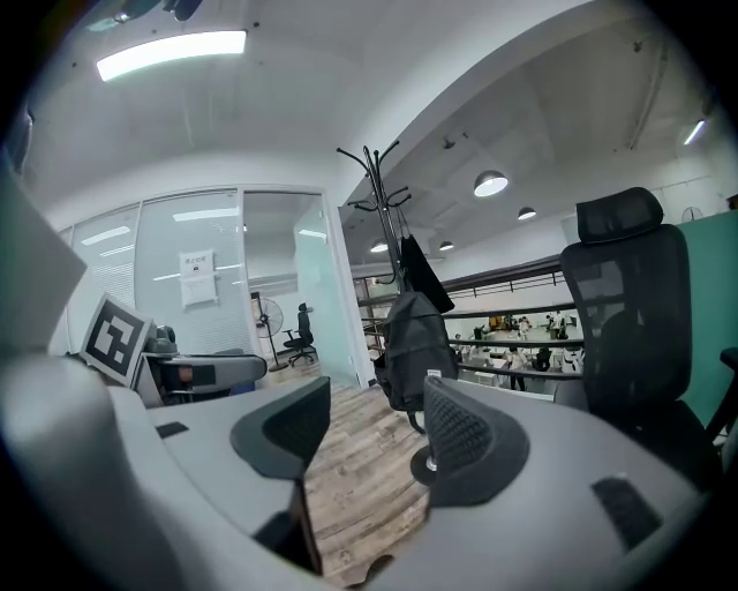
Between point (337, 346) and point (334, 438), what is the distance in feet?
3.386

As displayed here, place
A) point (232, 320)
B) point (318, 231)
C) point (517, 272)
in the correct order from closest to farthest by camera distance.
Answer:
point (517, 272), point (232, 320), point (318, 231)

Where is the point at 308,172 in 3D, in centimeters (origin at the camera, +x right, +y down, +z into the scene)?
(-77.5, -140.1, 173.9)

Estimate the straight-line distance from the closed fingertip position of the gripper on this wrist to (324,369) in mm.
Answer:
2647

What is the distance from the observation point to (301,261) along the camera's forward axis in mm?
2449

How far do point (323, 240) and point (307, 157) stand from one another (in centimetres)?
109.2

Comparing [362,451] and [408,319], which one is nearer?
[408,319]

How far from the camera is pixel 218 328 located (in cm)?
115.6

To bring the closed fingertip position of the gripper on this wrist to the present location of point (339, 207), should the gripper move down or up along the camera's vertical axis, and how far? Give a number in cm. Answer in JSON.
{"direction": "up", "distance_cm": 104.8}

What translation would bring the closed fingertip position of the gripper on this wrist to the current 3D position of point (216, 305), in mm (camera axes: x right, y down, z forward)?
(-1325, 58, 1062)

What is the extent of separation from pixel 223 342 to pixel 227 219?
1.107 m

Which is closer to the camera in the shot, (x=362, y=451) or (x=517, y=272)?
(x=517, y=272)

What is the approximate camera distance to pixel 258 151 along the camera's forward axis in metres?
1.437

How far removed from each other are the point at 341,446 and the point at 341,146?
292.2cm

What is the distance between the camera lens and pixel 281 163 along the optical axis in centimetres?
157.8

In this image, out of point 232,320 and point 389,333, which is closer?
point 389,333

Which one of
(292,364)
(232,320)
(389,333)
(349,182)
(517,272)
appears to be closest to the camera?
(389,333)

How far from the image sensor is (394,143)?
2.248ft

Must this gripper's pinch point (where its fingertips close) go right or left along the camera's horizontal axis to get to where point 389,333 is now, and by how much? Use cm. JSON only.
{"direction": "right", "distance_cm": 5.5}

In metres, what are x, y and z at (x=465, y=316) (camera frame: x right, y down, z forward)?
(0.575, 0.157, 1.030)

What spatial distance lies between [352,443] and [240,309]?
1382 millimetres

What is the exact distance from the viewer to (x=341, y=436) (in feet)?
3.578

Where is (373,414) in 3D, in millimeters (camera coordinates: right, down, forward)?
(-14, 1052, 1313)

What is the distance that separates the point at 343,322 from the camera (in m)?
1.818

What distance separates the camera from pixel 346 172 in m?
1.716

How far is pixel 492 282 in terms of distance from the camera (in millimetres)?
823

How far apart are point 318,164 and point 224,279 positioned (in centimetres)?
169.2
